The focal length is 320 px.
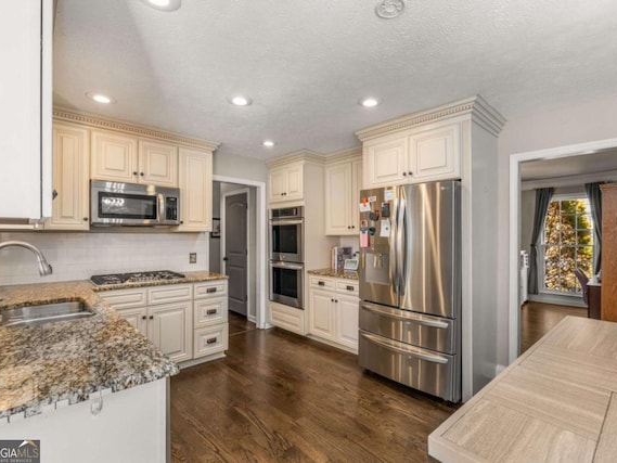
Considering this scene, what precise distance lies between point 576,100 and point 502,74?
0.90 m

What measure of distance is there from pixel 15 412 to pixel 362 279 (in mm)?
2505

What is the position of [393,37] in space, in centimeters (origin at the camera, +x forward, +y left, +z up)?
(166, -45, 103)

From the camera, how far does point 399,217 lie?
264 centimetres

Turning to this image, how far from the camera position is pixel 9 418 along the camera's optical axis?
790 mm

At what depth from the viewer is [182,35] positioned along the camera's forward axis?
1675mm

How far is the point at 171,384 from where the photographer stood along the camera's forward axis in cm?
278

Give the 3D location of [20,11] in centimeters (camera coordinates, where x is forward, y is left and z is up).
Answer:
(83, 73, 56)

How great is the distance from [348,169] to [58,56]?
2.79 meters

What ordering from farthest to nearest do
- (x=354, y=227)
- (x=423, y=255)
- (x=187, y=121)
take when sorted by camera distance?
1. (x=354, y=227)
2. (x=187, y=121)
3. (x=423, y=255)

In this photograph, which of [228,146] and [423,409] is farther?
[228,146]

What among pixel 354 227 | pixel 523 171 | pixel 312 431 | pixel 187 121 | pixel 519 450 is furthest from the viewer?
pixel 523 171

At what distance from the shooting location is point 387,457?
185cm

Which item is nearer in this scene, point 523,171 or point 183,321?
point 183,321

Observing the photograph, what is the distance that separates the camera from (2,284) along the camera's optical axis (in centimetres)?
267

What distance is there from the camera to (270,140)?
11.5ft

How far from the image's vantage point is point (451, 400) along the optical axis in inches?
93.2

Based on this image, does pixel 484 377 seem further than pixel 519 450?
Yes

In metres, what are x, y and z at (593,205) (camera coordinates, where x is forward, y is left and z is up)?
(5.40, -5.03, 0.46)

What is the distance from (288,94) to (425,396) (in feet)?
8.63

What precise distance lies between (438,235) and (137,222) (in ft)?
8.72

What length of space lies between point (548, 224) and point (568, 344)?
6.06 metres

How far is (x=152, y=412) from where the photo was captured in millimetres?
1064
